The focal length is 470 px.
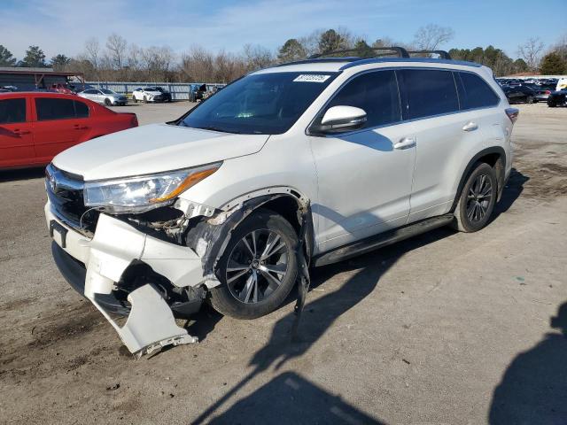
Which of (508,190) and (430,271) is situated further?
(508,190)

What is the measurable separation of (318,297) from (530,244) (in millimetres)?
2852

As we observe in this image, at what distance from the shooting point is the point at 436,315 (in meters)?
3.74

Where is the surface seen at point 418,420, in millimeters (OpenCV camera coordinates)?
(753, 1158, 2611)

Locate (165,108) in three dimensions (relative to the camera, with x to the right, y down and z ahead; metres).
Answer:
(-8.99, -7.91, 35.62)

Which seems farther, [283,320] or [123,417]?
[283,320]

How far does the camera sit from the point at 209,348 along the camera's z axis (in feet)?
10.8

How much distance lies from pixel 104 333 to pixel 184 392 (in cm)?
100

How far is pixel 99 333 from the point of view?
3482mm

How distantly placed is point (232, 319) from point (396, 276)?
1.69 m

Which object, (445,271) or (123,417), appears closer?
(123,417)

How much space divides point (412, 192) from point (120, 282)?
287cm

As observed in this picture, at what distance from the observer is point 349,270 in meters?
4.62

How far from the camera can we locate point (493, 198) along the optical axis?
579 cm

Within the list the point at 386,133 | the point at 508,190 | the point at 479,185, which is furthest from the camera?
the point at 508,190

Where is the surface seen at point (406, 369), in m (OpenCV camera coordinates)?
(0.80, 1.03, 3.06)

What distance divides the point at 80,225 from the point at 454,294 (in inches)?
122

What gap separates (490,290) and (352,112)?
2053 mm

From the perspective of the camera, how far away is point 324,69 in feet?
14.0

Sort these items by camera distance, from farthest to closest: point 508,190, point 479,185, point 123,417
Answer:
point 508,190 > point 479,185 > point 123,417

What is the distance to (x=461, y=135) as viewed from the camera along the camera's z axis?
503cm

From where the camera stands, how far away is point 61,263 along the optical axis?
3527 millimetres

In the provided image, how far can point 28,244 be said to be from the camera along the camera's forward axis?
5375mm
